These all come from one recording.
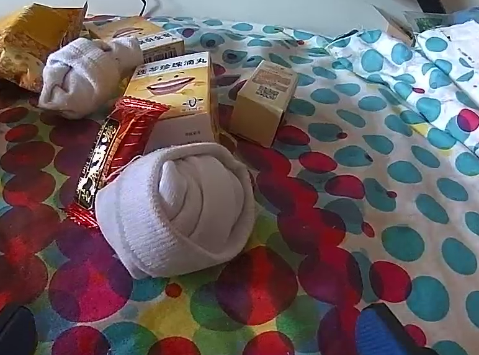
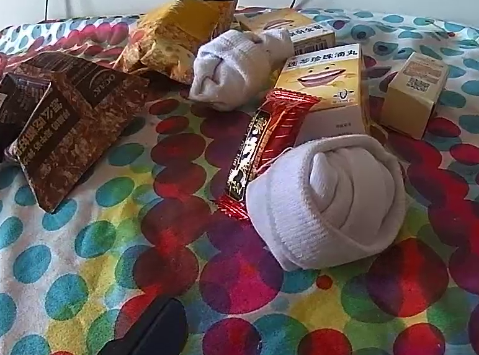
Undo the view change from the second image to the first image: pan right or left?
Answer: left
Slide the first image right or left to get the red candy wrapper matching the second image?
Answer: right
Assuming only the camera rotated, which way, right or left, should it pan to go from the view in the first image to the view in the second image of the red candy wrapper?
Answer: left
